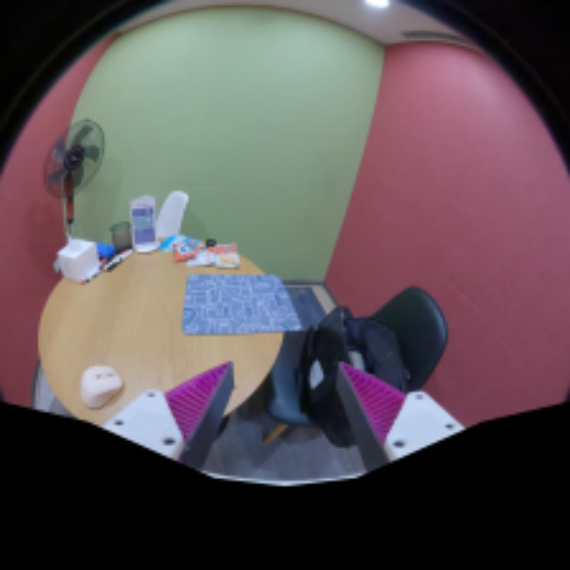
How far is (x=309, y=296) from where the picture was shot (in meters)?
1.98

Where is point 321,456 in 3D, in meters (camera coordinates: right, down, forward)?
(0.188, 0.890, 0.875)

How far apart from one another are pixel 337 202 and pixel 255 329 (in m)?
1.48

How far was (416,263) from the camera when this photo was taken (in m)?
1.12

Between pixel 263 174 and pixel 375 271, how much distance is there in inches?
40.44

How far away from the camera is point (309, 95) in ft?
3.63

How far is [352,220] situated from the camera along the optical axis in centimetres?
168.3

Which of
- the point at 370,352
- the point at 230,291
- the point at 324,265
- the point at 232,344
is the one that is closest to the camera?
the point at 232,344

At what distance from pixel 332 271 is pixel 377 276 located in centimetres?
60.9

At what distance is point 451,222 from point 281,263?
1.37 meters

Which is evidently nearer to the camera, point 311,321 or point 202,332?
point 202,332

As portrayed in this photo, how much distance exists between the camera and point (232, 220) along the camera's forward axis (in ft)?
5.10

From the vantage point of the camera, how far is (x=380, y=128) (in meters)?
1.23

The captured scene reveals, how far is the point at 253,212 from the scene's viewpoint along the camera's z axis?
1565mm

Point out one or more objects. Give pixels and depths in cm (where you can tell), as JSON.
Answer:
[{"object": "bench", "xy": [141, 326], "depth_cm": 44.3}, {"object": "grey mat", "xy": [235, 306], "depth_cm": 58.4}, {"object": "white mouse", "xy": [100, 385]}, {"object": "black chair", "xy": [423, 326], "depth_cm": 66.0}, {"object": "fan", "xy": [77, 159]}]

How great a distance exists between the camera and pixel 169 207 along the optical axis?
1.14m

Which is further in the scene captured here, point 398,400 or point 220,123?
point 220,123

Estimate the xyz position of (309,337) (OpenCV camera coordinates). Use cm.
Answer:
(7.8, 17.4, 71.7)
